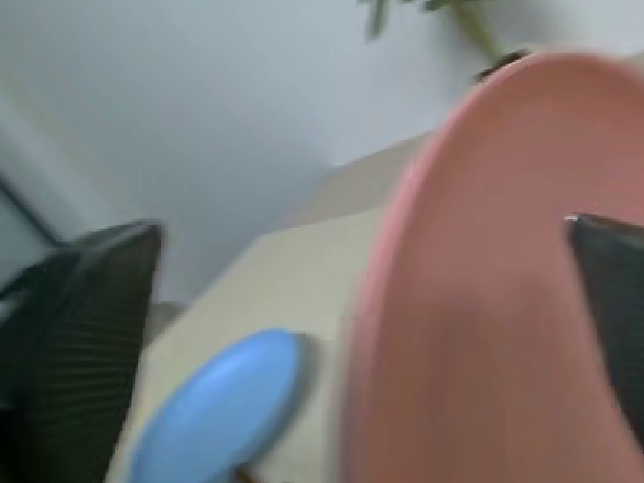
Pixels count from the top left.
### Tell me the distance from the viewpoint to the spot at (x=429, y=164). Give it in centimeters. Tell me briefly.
Measured from the camera, the spot at (x=429, y=164) is 10.3 centimeters away.

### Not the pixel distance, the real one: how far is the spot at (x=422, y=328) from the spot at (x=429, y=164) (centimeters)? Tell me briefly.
A string stretched from the spot at (x=422, y=328) to the spot at (x=429, y=164) would measure 3.1 centimeters.

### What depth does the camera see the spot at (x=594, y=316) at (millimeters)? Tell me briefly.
Looking through the camera, the spot at (x=594, y=316) is about 91 millimeters away.

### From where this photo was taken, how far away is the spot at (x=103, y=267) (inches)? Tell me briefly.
The estimated depth of the spot at (x=103, y=267) from the camera is 3.0 inches.

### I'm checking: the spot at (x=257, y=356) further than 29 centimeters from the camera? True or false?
true

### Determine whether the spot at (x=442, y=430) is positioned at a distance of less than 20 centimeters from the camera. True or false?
true

